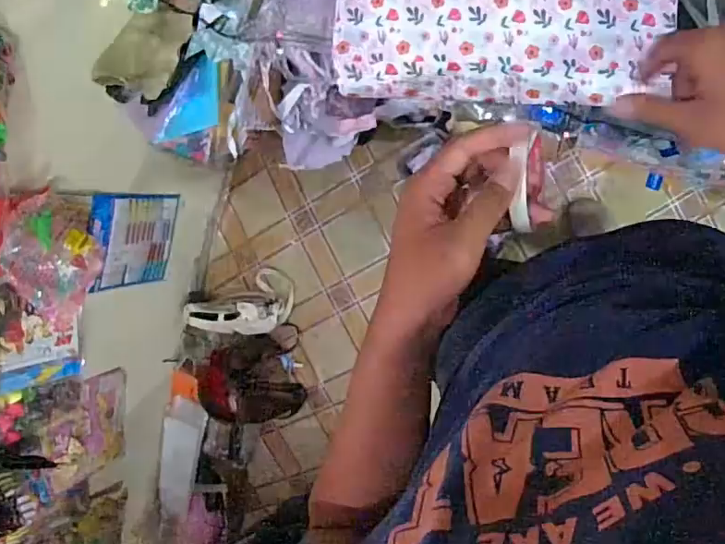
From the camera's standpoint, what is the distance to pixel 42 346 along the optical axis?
3.659 ft

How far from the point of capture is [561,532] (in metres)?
0.223

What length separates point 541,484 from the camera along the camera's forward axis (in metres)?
0.271

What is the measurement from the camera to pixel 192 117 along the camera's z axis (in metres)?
1.102

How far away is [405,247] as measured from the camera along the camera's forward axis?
0.370 m

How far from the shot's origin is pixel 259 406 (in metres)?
1.701

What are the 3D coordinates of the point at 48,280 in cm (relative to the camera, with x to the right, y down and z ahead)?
(-67.8, 4.7, 108.4)

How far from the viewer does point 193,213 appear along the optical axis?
163.9cm

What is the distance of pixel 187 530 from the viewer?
5.798 ft

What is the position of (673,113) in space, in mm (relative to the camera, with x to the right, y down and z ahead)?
(192, -96, 304)

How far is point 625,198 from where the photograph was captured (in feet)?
4.542

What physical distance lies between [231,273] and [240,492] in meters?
0.728

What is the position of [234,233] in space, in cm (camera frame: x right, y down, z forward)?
(-39.1, -10.6, 169.9)
